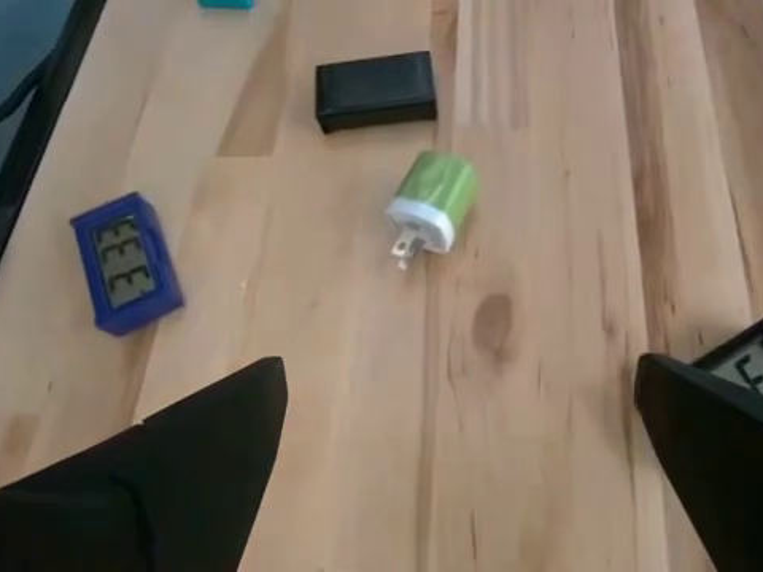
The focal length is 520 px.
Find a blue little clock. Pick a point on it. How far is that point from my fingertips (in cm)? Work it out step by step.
Where the fingertips would meet: at (473, 373), depth ≈ 10.9 cm
Blue little clock: at (121, 243), depth ≈ 24.4 cm
Ahead = object depth − fingertip depth = 24.4 − 10.9 = 13.5 cm
Right of the fingertips ≈ -15.5 cm
Down from the fingertips ≈ -3.9 cm
Straight-line distance = √(ahead² + right² + down²) = √(13.5² + (-15.5)² + (-3.9)²) = 20.9 cm
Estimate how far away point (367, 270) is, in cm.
24.2
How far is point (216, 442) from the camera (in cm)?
7.6
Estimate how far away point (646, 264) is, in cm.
23.2
